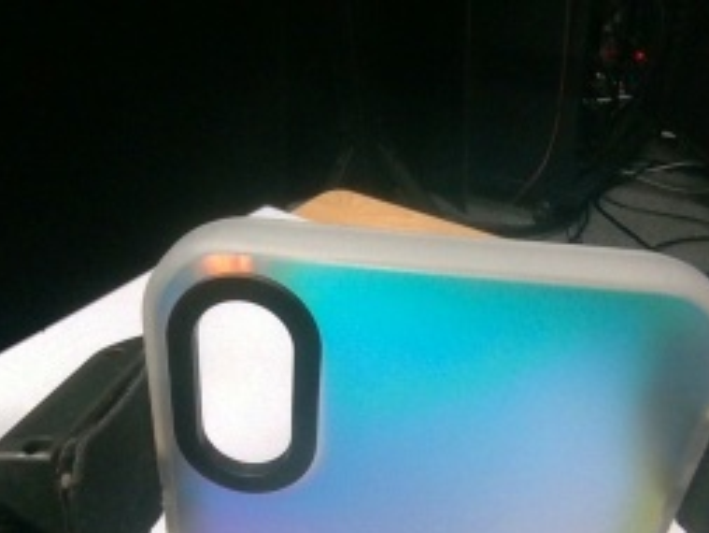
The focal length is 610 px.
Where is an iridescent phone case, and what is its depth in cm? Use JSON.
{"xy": [424, 464], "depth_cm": 7.5}
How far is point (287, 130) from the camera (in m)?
1.50
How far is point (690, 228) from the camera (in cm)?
163.5
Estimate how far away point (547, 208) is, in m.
1.69
